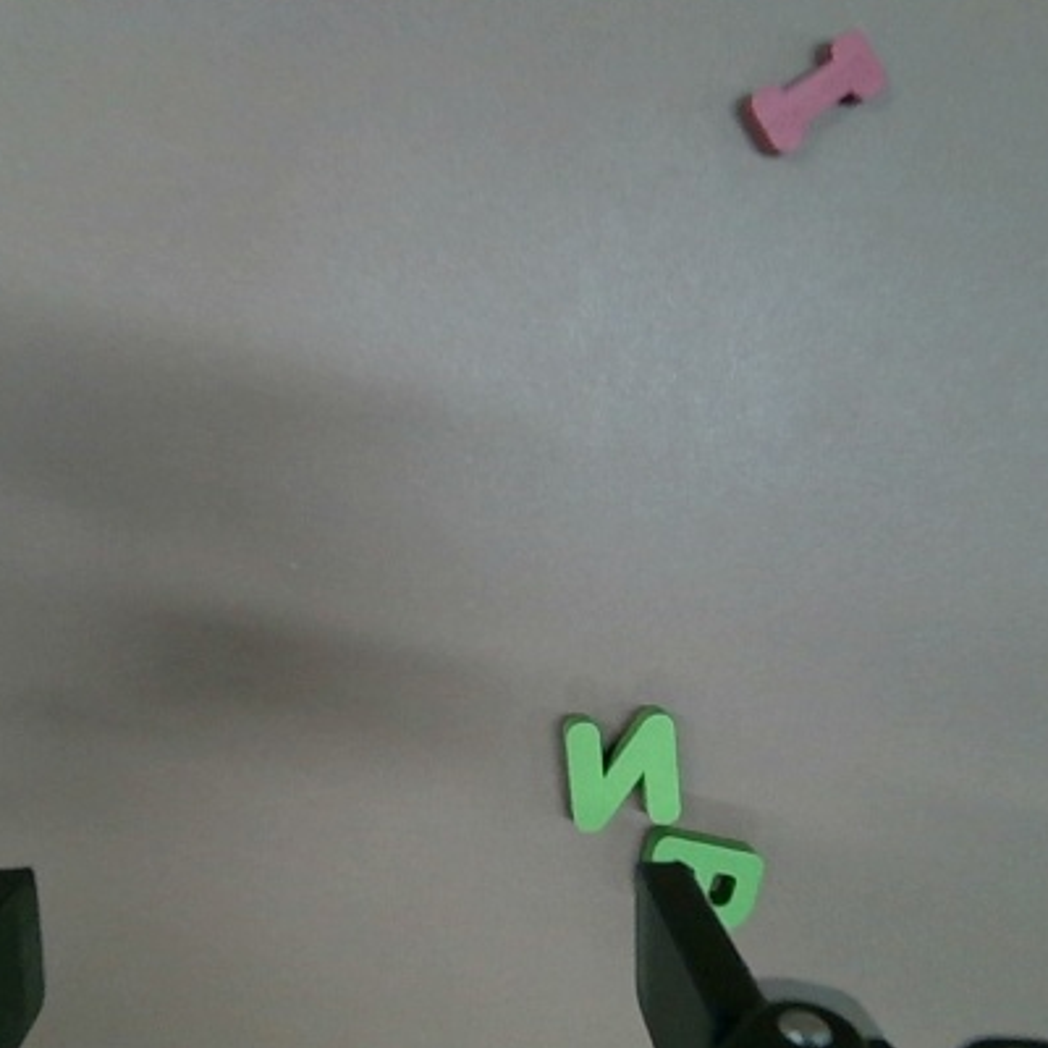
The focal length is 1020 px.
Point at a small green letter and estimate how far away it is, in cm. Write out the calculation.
Position in the image: (648, 755)
Endpoints: (569, 775), (676, 764)
Span in pixels = √((676 − 569)² + (775 − 764)²) = 108 px
True span ≈ 2.9 cm
Depth = focal length × true span ÷ span in pixels = 1020 × 2.9 ÷ 108 = 27.4 cm
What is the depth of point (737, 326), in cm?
26.5
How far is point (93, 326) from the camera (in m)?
0.264
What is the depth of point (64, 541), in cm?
27.2
